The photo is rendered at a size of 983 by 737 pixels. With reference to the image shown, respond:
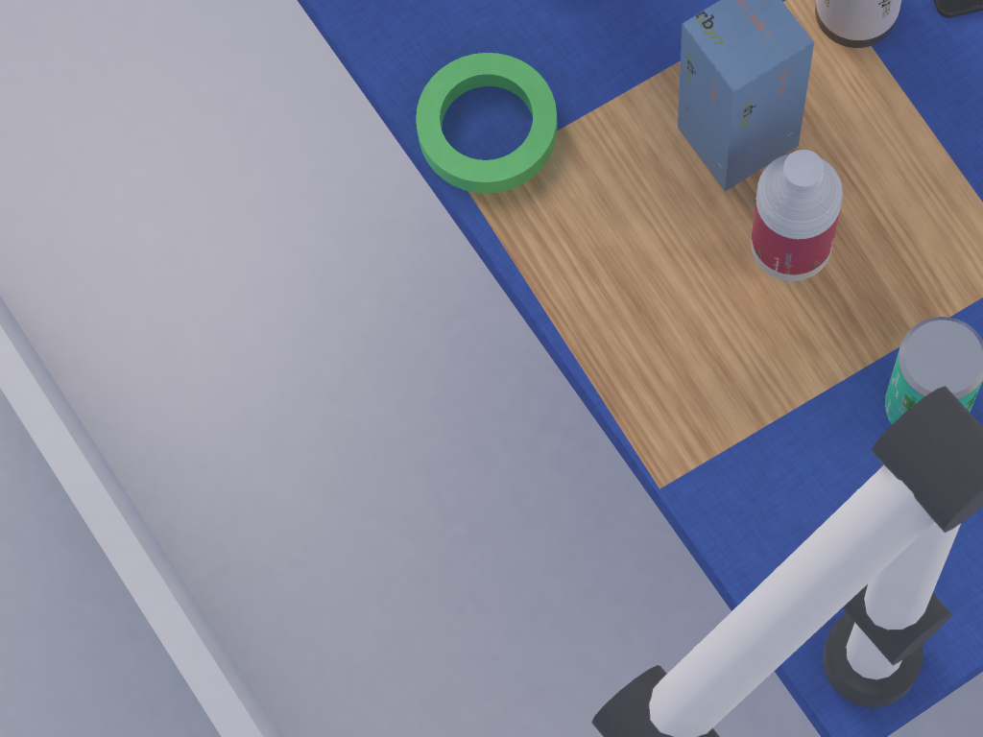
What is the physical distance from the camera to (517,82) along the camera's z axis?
7.124ft

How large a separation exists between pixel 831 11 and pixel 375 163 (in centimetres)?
103.5

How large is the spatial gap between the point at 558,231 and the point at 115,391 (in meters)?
1.007

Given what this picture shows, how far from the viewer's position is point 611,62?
2.199 meters

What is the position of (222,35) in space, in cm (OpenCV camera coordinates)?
(-32.0, -39.6, 316.2)

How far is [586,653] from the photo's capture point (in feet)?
9.539

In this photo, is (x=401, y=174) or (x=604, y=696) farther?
(x=401, y=174)

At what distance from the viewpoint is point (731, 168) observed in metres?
2.116

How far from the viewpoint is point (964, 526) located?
2062 millimetres

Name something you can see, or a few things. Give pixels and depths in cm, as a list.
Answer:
- bottle (796, 216): 201.8 cm

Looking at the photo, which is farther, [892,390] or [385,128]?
[385,128]

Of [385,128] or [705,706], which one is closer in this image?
[705,706]

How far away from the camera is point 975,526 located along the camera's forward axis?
6.764 feet

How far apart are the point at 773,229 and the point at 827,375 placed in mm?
137

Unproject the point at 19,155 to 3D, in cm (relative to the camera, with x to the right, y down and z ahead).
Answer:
(-55.4, -25.0, 312.6)

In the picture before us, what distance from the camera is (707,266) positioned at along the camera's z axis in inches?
84.21

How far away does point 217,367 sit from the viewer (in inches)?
119.36

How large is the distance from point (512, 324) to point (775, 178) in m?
1.032
